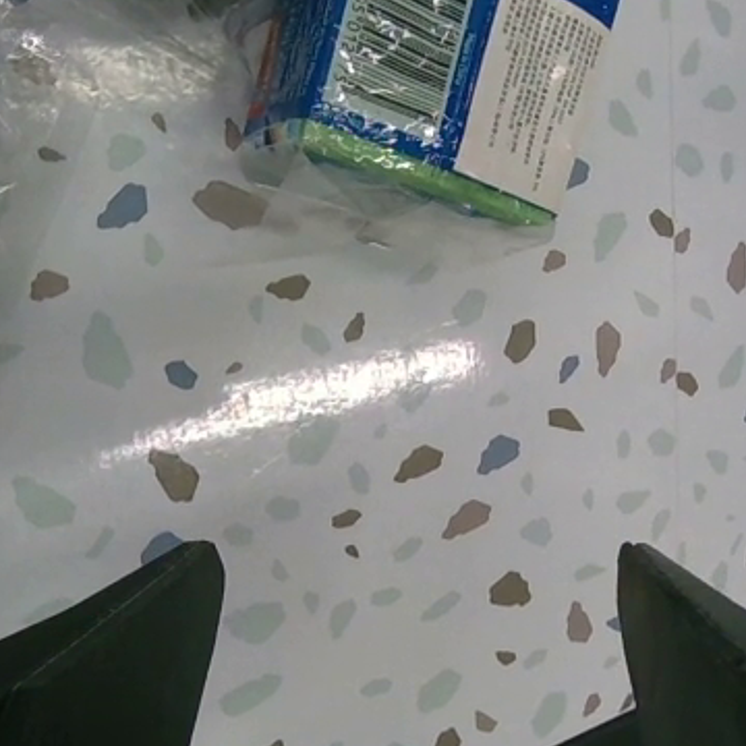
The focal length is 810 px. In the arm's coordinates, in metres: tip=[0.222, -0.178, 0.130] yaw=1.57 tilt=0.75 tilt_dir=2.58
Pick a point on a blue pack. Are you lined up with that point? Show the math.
Blue pack: at (436, 44)
Going straight down, the gripper lands at: (256, 423)
Gap right in the picture: about 0.029 m
Gap up in the picture: about 0.101 m
Picture right, in the arm's axes = (cos(yaw), sin(yaw)) = (cos(1.57), sin(1.57)) = (0.001, 1.000)
Picture up, in the arm's axes = (-sin(yaw), cos(yaw)) = (-1.000, 0.001)
Move = gap right * picture right + gap up * picture up = 0.029 * (0.001, 1.000) + 0.101 * (-1.000, 0.001) = (-0.101, 0.029) m
Goal = tip + move = (0.222, -0.178) + (-0.101, 0.029) = (0.121, -0.149) m
Distance to move = sqrt((-0.101)^2 + 0.029^2) = 0.105 m
Lined up (within 0.02 m)? 0.105 >= 0.02, so no
